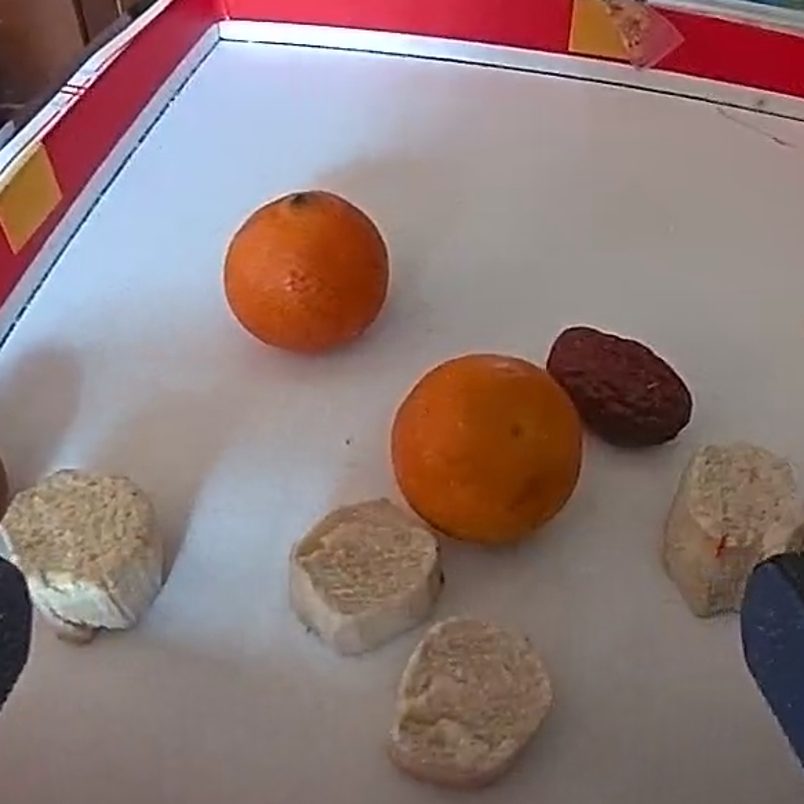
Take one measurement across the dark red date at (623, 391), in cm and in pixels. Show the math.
True size ≈ 3.1 cm
Opposite edges: (562, 330), (672, 441)
Size in pixels = √((672 − 562)² + (441 − 330)²) = 156 px
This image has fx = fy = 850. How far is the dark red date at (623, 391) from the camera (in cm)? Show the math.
Depth = focal length × true size / size in pixels = 850 × 3.1 / 156 = 16.9 cm
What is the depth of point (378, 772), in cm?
12.1
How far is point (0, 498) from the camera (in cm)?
14.6
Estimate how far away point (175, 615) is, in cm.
14.0
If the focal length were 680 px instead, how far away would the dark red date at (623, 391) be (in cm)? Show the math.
Depth = focal length × true size / size in pixels = 680 × 3.1 / 156 = 13.5 cm
